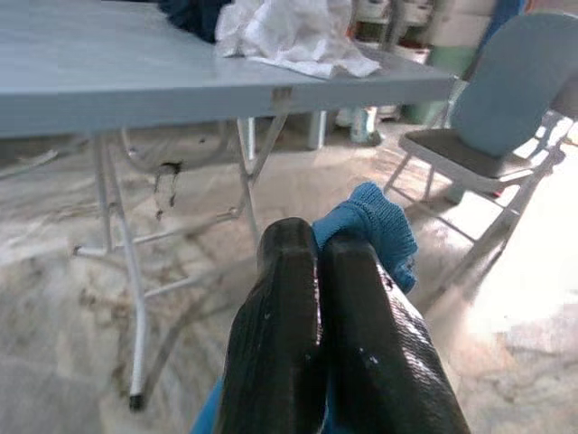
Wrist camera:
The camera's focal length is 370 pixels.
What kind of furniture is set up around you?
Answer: A folding table and a folding chair
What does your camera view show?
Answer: My dark gripper fingers are holding a piece of blue ribbed fabric in front of a folding table and a folding chair.
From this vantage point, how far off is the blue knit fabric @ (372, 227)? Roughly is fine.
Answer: about 9cm
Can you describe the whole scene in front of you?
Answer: A grey-topped folding table with metal legs stands on a pale, stained floor, with a crumpled white cloth or paper and something dark on top of it. A folding chair is on the right, and some containers are visible in the background. In the foreground, two shiny dark gripper fingers have blue ribbed fabric between them.
